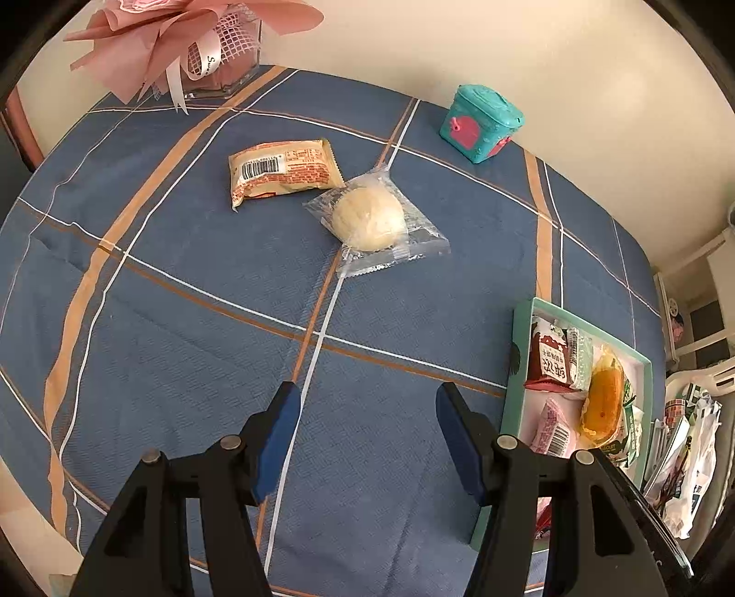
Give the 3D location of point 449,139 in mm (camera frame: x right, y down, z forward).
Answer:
(107, -225, 299)

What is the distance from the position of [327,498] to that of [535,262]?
30.0 cm

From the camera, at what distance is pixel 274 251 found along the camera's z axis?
211 mm

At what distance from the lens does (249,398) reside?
175 millimetres

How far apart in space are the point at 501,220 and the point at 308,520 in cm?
33.1

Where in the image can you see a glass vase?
(246, 67)

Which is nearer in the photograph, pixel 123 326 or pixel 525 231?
pixel 123 326

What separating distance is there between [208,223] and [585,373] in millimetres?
373

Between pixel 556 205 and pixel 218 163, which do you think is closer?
pixel 218 163

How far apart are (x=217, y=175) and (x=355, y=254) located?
167 millimetres

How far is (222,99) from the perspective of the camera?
0.260m

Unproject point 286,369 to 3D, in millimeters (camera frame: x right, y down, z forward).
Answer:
(-54, 37, 187)

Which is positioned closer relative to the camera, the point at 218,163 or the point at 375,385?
the point at 375,385

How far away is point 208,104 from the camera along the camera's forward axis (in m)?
0.253

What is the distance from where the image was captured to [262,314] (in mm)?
195

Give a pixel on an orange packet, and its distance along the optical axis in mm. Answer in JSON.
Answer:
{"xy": [282, 172], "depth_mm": 201}

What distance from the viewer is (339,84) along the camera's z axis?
308 millimetres

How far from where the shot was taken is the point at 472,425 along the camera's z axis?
0.082m

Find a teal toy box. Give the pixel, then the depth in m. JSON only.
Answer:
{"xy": [480, 123], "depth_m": 0.249}

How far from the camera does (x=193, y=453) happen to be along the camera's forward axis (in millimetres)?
153
